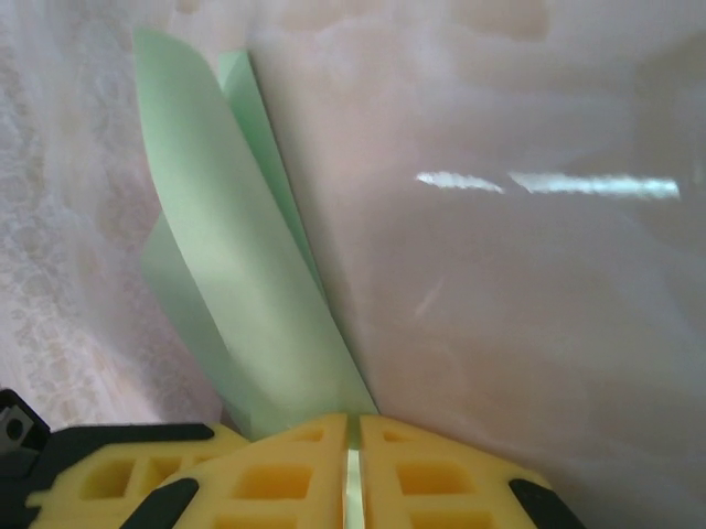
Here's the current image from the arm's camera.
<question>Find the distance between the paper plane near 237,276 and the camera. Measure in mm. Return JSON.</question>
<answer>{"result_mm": 89}</answer>
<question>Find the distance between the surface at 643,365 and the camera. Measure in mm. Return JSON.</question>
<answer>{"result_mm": 55}</answer>
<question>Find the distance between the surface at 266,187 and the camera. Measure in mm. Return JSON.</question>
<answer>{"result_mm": 86}</answer>
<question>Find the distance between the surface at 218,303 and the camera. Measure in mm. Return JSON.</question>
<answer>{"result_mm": 95}</answer>
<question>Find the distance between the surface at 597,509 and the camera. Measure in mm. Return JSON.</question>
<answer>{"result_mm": 63}</answer>
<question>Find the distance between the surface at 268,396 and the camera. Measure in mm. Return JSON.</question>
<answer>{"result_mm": 103}</answer>
